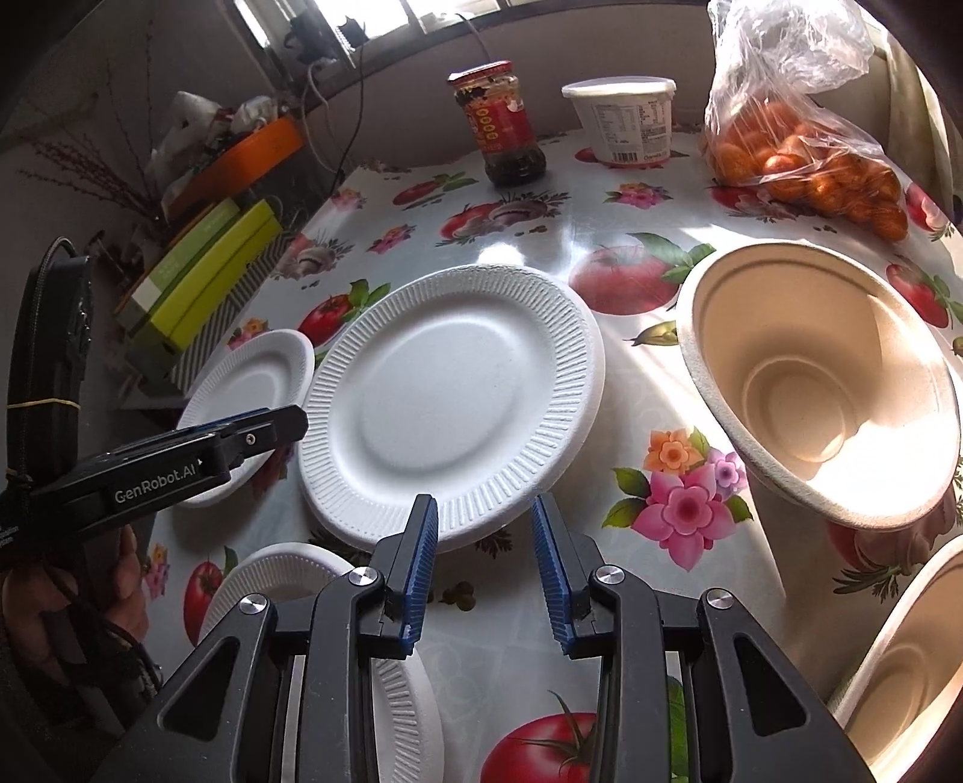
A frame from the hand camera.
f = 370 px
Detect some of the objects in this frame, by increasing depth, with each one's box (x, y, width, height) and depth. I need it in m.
white paper plate: [298, 264, 306, 287], 0.192 m
orange fruit: [714, 142, 43, 44], 0.203 m
glass jar with red lid: [448, 60, 98, 127], 0.249 m
white paper plate: [178, 329, 136, 178], 0.280 m

